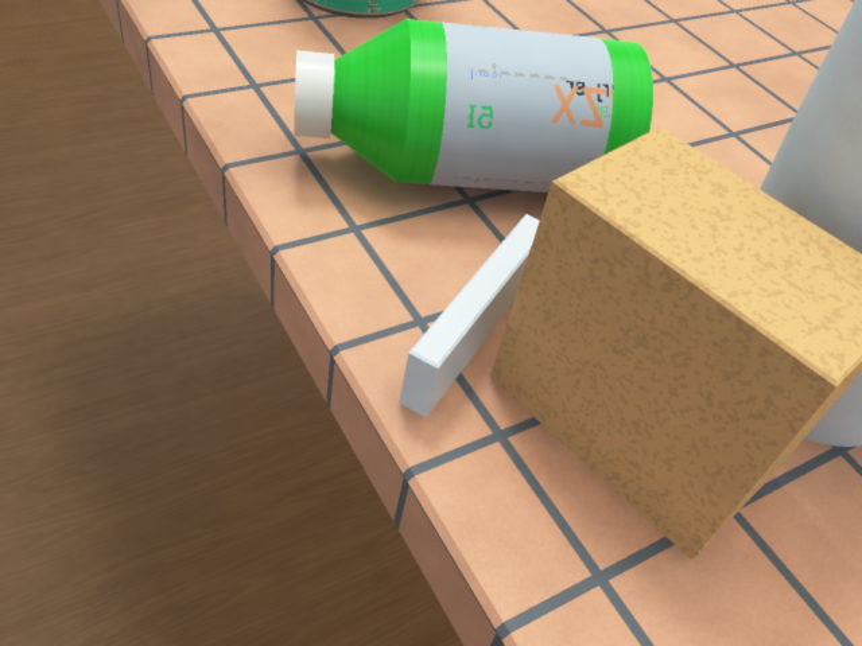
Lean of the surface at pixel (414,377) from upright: 0 degrees
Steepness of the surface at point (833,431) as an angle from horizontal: 82 degrees
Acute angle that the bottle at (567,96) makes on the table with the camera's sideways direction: 5 degrees
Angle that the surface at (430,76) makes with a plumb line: 51 degrees
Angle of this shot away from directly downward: 44 degrees
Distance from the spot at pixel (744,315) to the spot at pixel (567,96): 13 cm
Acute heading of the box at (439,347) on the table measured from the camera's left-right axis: 60 degrees
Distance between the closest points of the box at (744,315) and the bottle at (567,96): 5 cm
